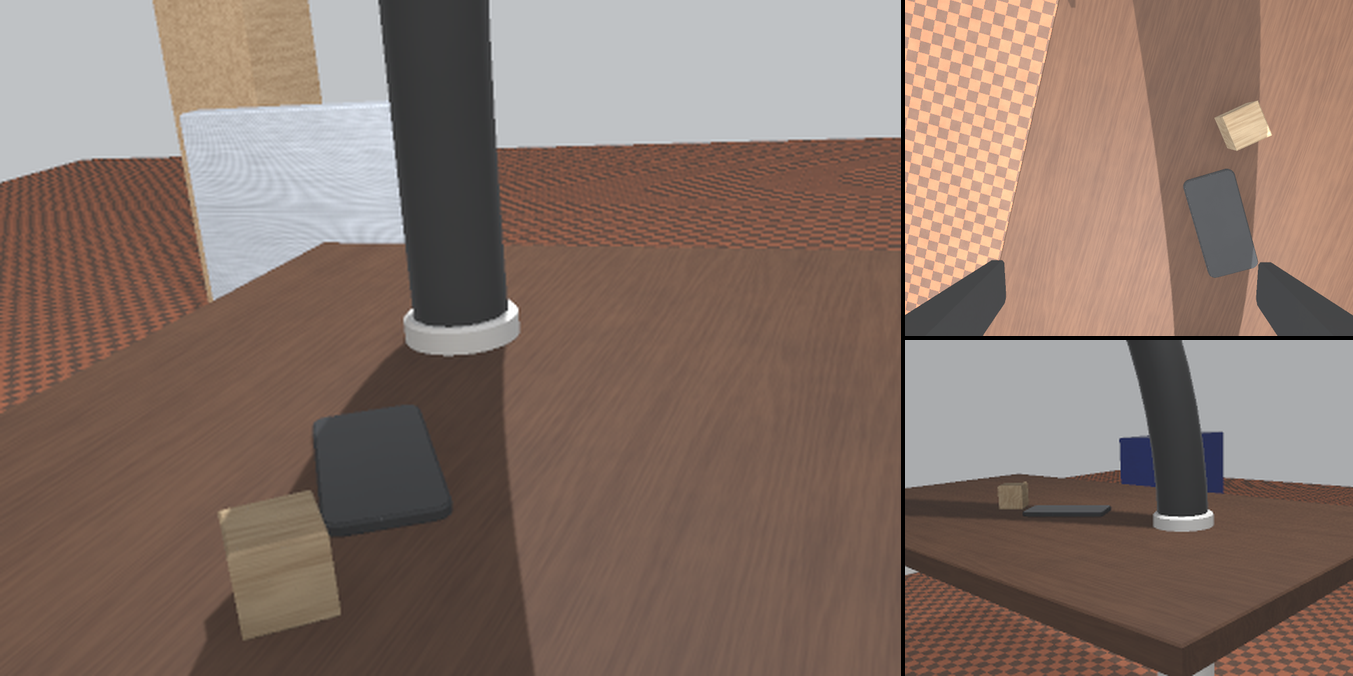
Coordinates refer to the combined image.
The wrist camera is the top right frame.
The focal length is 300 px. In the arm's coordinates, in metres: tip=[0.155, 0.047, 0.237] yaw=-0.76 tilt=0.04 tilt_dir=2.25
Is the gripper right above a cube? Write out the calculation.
Cube: at (1243, 126)
Going straight down, the gripper lands at: (1139, 168)
Error right in the image ≈ 0.122 m
Error up in the image ≈ 0.058 m
Image right, in the arm's axes = (cos(yaw), sin(yaw)) = (cos(-0.76), sin(-0.76)) = (0.725, -0.689)
Image up, in the arm's axes = (-sin(yaw), cos(yaw)) = (0.689, 0.725)
Move = error right · image right + error up · image up = 0.122 · (0.725, -0.689) + 0.058 · (0.689, 0.725) = (0.128, -0.042) m
Target = tip + move = (0.155, 0.047) + (0.128, -0.042) = (0.283, 0.005) m
Length of the move = √(0.128² + (-0.042)²) = 0.135 m
Lined up (within 0.02 m)? 0.135 ≥ 0.02, so no
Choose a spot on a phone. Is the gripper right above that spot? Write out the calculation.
Phone: at (1221, 223)
Going straight down, the gripper lands at: (1139, 168)
Error right in the image ≈ 0.111 m
Error up in the image ≈ -0.072 m
Image right, in the arm's axes = (cos(yaw), sin(yaw)) = (cos(-0.76), sin(-0.76)) = (0.725, -0.689)
Image up, in the arm's axes = (-sin(yaw), cos(yaw)) = (0.689, 0.725)
Move = error right · image right + error up · image up = 0.111 · (0.725, -0.689) + (-0.072) · (0.689, 0.725) = (0.031, -0.129) m
Target = tip + move = (0.155, 0.047) + (0.031, -0.129) = (0.186, -0.082) m
Length of the move = √(0.031² + (-0.129)²) = 0.133 m
Lined up (within 0.02 m)? 0.133 ≥ 0.02, so no
